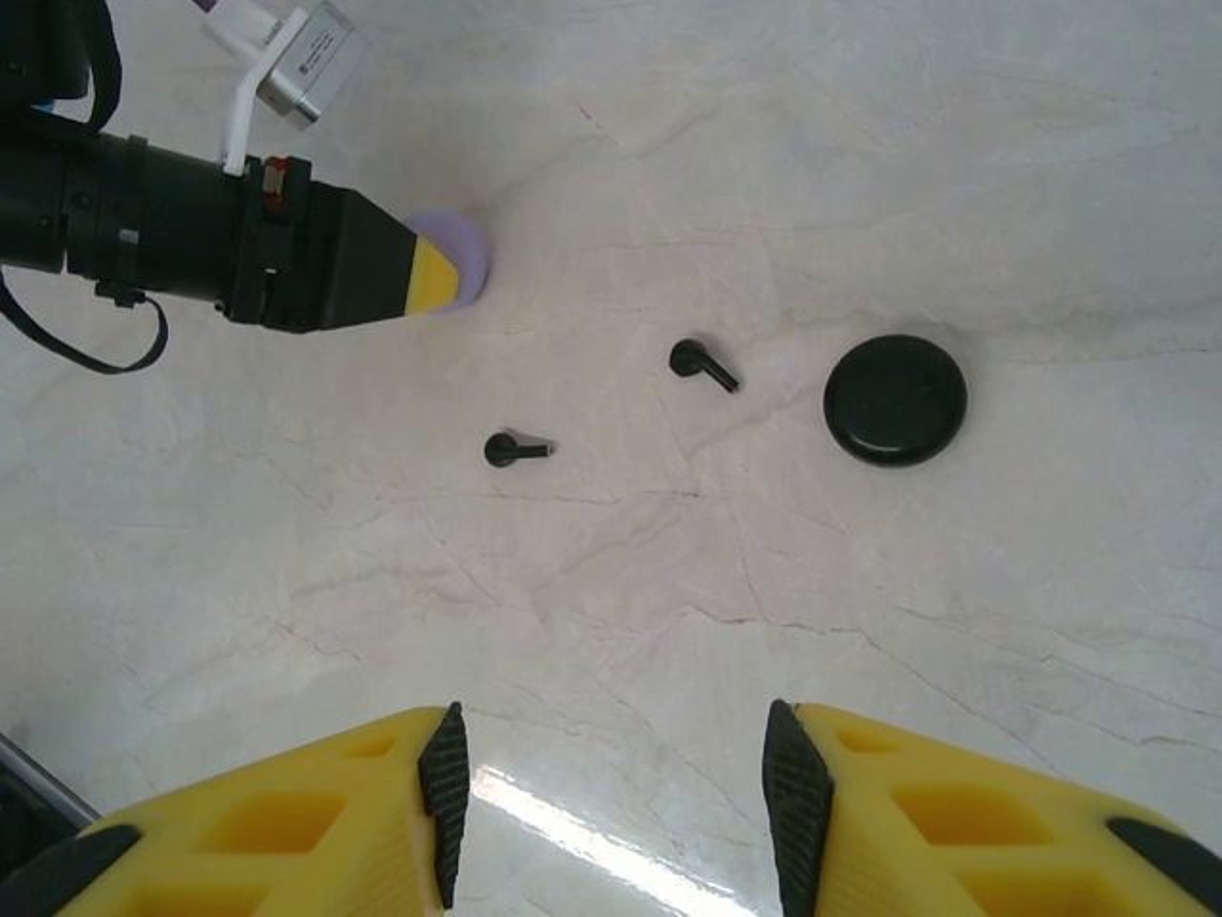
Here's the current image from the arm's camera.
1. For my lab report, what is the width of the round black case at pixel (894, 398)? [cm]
Best guess: 4.9 centimeters.
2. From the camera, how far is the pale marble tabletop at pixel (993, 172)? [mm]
Maybe 283 millimeters.
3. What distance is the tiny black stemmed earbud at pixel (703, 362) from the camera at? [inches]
Around 12.2 inches.
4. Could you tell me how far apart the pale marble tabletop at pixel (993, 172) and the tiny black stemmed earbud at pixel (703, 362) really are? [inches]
It comes to 5.1 inches.
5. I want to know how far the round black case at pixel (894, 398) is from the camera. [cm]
I'd say 26.8 centimeters.
